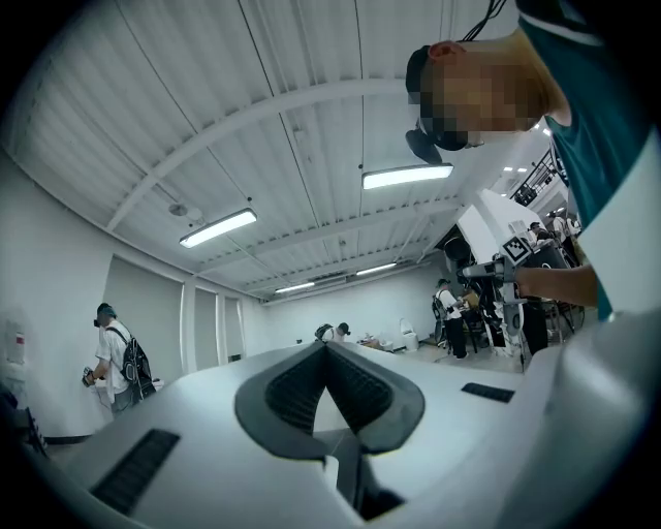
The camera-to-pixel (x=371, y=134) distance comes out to 1.30 meters.
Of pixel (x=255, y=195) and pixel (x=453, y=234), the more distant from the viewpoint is pixel (x=453, y=234).
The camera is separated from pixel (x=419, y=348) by 4.05 meters.
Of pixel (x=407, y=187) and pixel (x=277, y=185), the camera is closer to pixel (x=277, y=185).
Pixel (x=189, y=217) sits 1.36 meters from the camera.
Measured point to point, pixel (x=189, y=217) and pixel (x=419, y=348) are 6.01 meters apart.
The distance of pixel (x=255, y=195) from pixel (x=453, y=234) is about 4.70 meters.
